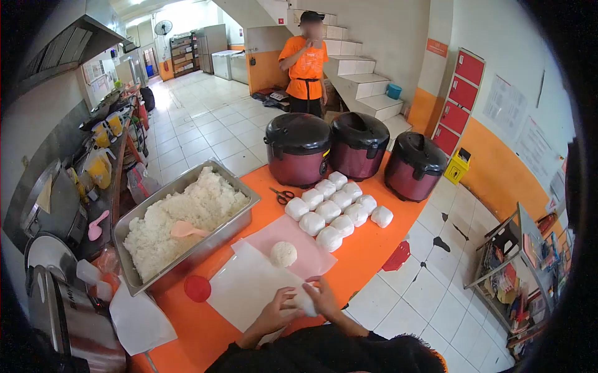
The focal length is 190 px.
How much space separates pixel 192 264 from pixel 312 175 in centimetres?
54.5

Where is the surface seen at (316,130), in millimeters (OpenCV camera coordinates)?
(106, -205, 690)

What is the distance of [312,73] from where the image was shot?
56.76 inches

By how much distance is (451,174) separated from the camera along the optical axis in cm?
214.5

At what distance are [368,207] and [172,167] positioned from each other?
7.597ft

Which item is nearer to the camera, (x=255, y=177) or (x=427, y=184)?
(x=427, y=184)

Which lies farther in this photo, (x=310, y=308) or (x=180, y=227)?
(x=180, y=227)

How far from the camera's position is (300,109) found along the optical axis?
1711 millimetres

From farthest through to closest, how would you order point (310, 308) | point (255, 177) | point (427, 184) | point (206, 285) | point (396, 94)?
point (396, 94), point (255, 177), point (427, 184), point (206, 285), point (310, 308)

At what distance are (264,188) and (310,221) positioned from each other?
0.293m

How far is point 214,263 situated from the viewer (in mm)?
558

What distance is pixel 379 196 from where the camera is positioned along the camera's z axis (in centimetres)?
77.6

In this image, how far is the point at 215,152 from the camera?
2.344 meters

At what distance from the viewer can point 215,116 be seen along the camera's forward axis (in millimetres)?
3231

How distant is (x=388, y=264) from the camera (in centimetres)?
105.1

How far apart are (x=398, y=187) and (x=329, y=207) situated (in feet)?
1.077

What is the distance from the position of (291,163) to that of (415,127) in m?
2.435

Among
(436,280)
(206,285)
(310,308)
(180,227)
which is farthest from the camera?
(436,280)

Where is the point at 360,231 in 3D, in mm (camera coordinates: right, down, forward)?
(264, 167, 655)

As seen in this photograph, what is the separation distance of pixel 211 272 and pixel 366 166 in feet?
2.444

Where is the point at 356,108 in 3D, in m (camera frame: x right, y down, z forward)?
(0.834, -0.946, 2.109)

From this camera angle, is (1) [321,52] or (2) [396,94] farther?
(2) [396,94]

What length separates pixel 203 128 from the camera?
2.884m
